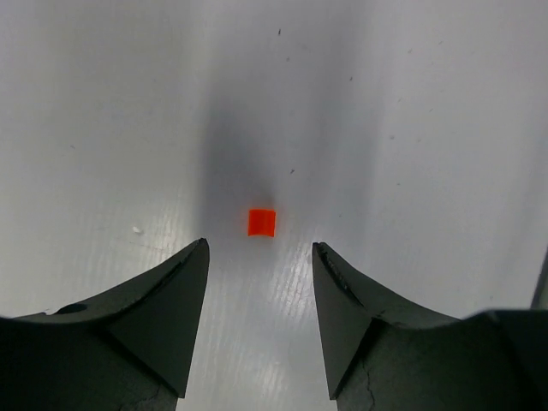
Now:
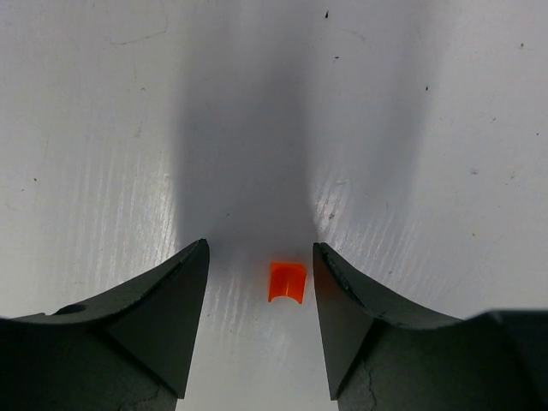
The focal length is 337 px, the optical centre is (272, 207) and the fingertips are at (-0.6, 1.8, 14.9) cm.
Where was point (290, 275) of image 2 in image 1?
[264, 218]
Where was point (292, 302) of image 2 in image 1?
[267, 238]
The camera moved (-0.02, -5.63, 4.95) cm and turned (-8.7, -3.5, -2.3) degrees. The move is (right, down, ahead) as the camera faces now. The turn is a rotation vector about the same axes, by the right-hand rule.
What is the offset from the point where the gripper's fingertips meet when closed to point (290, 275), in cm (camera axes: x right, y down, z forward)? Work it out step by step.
In image 1: (264, 218)
Lens distortion: small
With the camera's turn undone = (264, 218) rotated by (8.7, 3.5, 2.3) degrees = (285, 167)
Parallax in y = 167 - 275 = -108 px
Pixels from centre = 167 - 207 = -40 px
Depth = (focal length × move down - pixels from centre × move ahead) / parallax = (337 × (-5.63) - (-40) × 4.95) / (-108) = (-1897.31 - (-198)) / (-108) = -1699.31 / (-108) = 15.7 cm
Right of the camera = (x - centre x) × depth / focal length = (290 - 272) × 15.7 / 337 = 0.8 cm
Down from the camera = (y - centre y) × depth / focal length = (275 - 207) × 15.7 / 337 = 3.2 cm
Offset = (right, down, depth) - fingertips = (0.8, 3.2, 15.7) - (-0.6, 1.8, 14.9) = (1.4, 1.4, 0.8) cm
Between the fingers? maybe
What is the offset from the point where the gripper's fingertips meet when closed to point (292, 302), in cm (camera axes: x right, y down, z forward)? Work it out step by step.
In image 1: (267, 238)
Lens distortion: small
With the camera's turn undone = (267, 238) rotated by (8.7, 3.5, 2.3) degrees = (287, 187)
Parallax in y = 187 - 302 = -115 px
Pixels from centre = 187 - 207 = -20 px
Depth = (focal length × move down - pixels from centre × move ahead) / parallax = (337 × (-5.63) - (-20) × 4.95) / (-115) = (-1897.31 - (-99)) / (-115) = -1798.31 / (-115) = 15.6 cm
Right of the camera = (x - centre x) × depth / focal length = (292 - 272) × 15.6 / 337 = 0.9 cm
Down from the camera = (y - centre y) × depth / focal length = (302 - 207) × 15.6 / 337 = 4.4 cm
Offset = (right, down, depth) - fingertips = (0.9, 4.4, 15.6) - (-0.6, 1.8, 14.9) = (1.5, 2.6, 0.7) cm
Between the fingers? no
